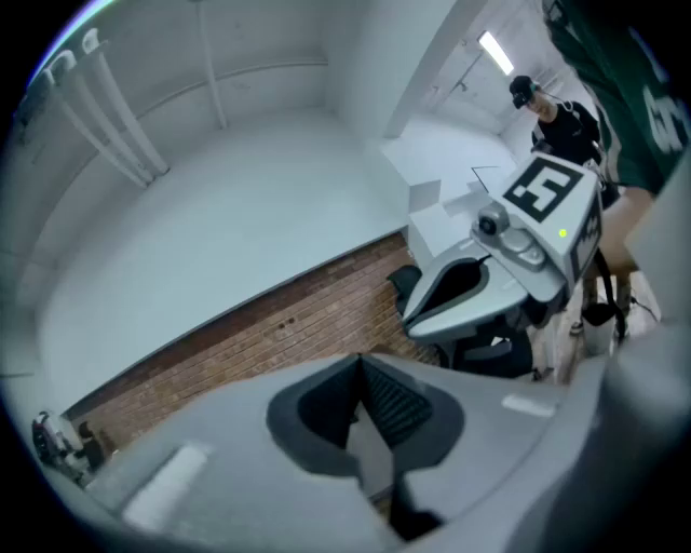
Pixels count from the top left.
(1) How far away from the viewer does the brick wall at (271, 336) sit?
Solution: 95.8 centimetres
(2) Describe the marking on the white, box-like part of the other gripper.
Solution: A black-and-white square fiducial marker
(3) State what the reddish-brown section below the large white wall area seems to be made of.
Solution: It seems to be made of bricks.
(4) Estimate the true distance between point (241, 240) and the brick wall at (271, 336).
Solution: 64.1 centimetres
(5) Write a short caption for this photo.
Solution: Wrist-camera view of two grippers in a white room
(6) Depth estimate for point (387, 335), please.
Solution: 113.9 centimetres
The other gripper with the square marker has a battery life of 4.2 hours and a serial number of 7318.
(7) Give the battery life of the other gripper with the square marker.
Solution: Its battery life is 4.2 hours.
